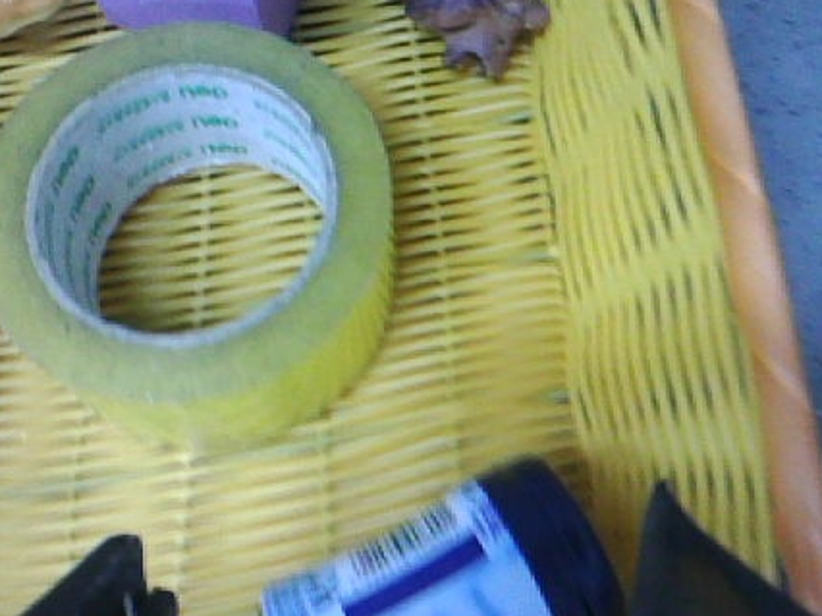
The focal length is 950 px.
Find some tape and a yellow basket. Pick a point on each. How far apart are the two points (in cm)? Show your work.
Tape: pixel (163, 103), depth ≈ 27.4 cm
Yellow basket: pixel (591, 319), depth ≈ 27.2 cm
Difference in the image plane ≈ 13.8 cm
Depth difference = 27.4 − 27.2 = 0.2 cm
Straight-line distance = √(difference in the image plane² + depth difference²) = √(13.8² + 0.2²) = 13.8 cm
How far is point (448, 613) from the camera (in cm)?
21.3
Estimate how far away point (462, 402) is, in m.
0.278
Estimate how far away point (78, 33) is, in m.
0.329
